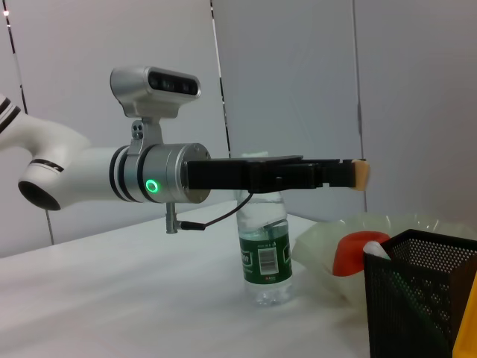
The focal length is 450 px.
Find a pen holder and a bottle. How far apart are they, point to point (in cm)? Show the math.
Pen holder: at (418, 291), depth ≈ 33.8 cm
Bottle: at (262, 223), depth ≈ 51.0 cm
Gap across the image ≈ 11.3 cm
Depth gap = 51.0 - 33.8 = 17.2 cm
Straight-line distance = √(gap across the image² + depth gap²) = √(11.3² + 17.2²) = 20.6 cm
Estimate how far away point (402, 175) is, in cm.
65.4
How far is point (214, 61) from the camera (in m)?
1.006
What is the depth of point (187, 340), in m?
0.477
